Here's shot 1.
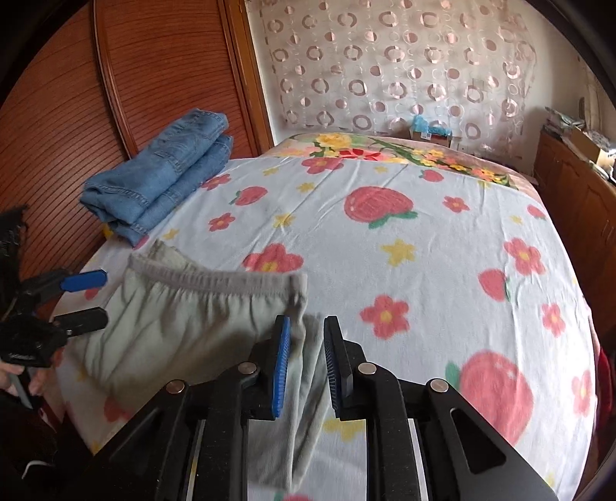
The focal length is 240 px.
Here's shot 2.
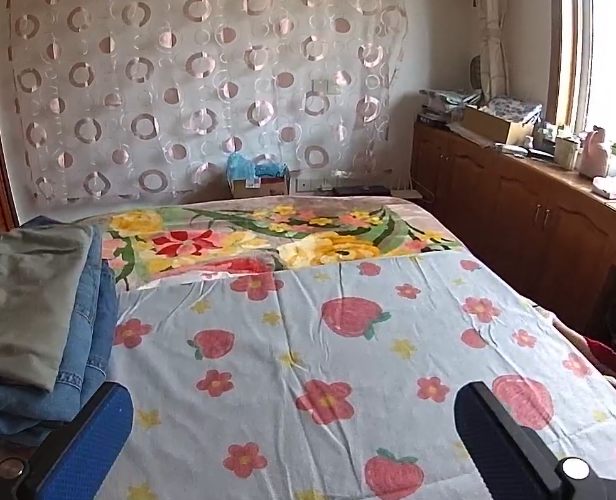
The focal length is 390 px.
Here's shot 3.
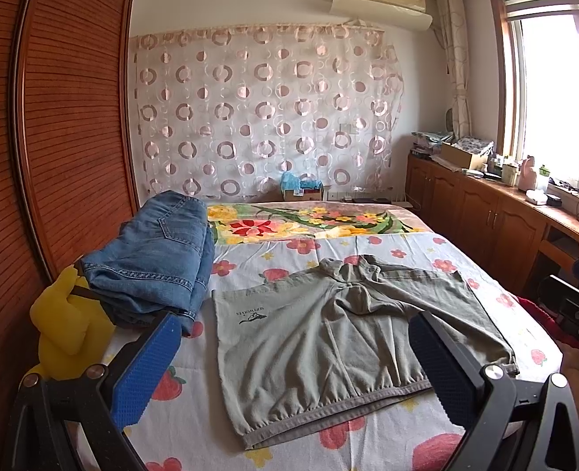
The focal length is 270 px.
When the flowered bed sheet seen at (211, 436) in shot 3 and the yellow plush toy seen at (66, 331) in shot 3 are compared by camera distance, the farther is the yellow plush toy.
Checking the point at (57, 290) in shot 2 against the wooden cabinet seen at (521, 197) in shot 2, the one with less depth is the point at (57, 290) in shot 2.
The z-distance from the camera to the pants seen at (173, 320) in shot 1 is 162 millimetres.
